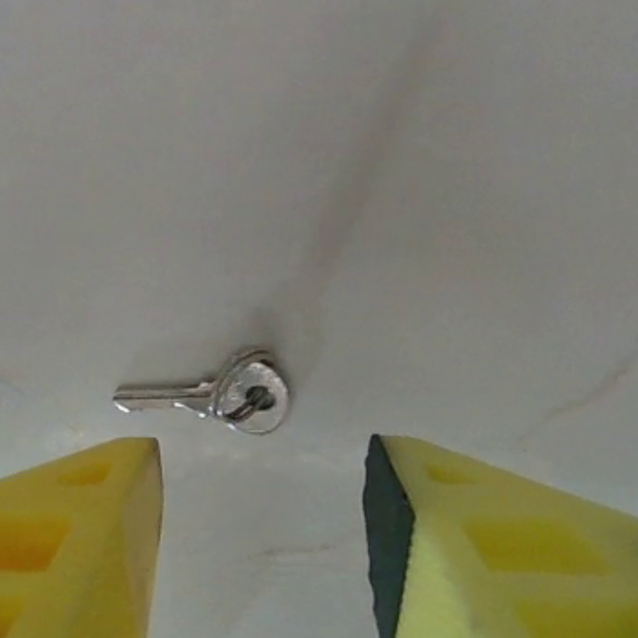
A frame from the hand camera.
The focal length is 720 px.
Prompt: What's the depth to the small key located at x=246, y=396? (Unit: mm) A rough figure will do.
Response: 134

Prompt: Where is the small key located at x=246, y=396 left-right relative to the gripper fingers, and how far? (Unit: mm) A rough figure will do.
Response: 4 to the left

